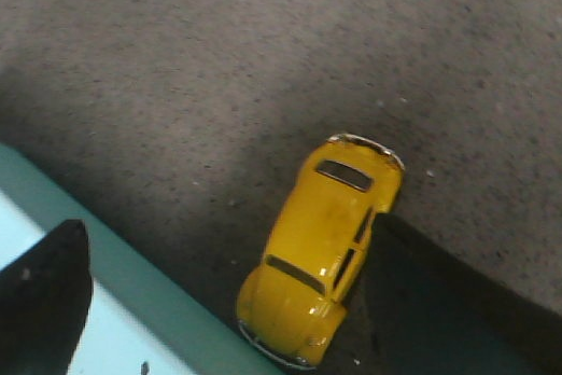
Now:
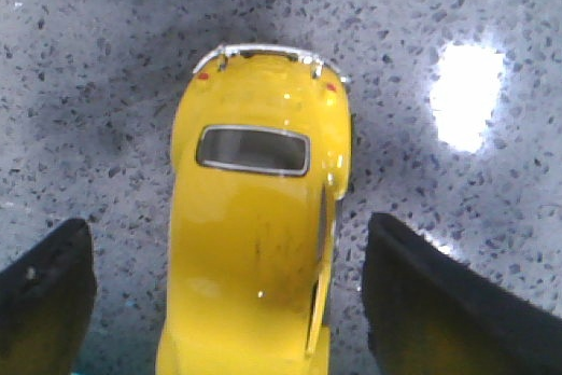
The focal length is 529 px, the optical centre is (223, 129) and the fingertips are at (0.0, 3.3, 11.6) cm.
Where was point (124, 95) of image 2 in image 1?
[283, 146]
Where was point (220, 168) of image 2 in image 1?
[324, 174]
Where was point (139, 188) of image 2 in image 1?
[268, 196]
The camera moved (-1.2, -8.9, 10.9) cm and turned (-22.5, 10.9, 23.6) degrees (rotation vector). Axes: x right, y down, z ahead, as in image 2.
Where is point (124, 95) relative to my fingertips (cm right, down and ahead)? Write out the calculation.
Match in image 1: (283, 146)
Lens distortion: small
With the camera's turn undone = (283, 146) rotated by (22.5, -10.9, -23.6) degrees = (141, -71)
Disparity in y = -71 − 95 = -166 px
Pixels from centre = -71 − 129 = -200 px
Depth = (focal length × move down − pixels from centre × move ahead) / disparity = (529 × (-8.9) − (-200) × 10.9) / (-166) = (-4708.1 − (-2180)) / (-166) = -2528.1 / (-166) = 15.2 cm
Right of the camera = (x − centre x) × depth / focal length = (124 − 223) × 15.2 / 529 = -2.8 cm
Down from the camera = (y − centre y) × depth / focal length = (95 − 129) × 15.2 / 529 = -1.0 cm
From the fingertips = (right, down, depth) − fingertips = (-2.8, -1.0, 15.2) − (0.0, 3.3, 11.6) = (-2.8, -4.3, 3.6) cm
Would the fingertips close on that exact spot? no
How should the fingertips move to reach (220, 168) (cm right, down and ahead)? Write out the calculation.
Match in image 1: (324, 174)
Lens distortion: small
With the camera's turn undone = (324, 174) rotated by (22.5, -10.9, -23.6) degrees = (192, -58)
Disparity in y = -58 − 168 = -226 px
Pixels from centre = -58 − 129 = -187 px
Depth = (focal length × move down − pixels from centre × move ahead) / disparity = (529 × (-8.9) − (-187) × 10.9) / (-226) = (-4708.1 − (-2038.3)) / (-226) = -2669.8 / (-226) = 11.8 cm
Right of the camera = (x − centre x) × depth / focal length = (220 − 223) × 11.8 / 529 = -0.1 cm
Down from the camera = (y − centre y) × depth / focal length = (168 − 129) × 11.8 / 529 = 0.9 cm
From the fingertips = (right, down, depth) − fingertips = (-0.1, 0.9, 11.8) − (0.0, 3.3, 11.6) = (-0.1, -2.4, 0.2) cm
Would the fingertips close on that exact spot? no
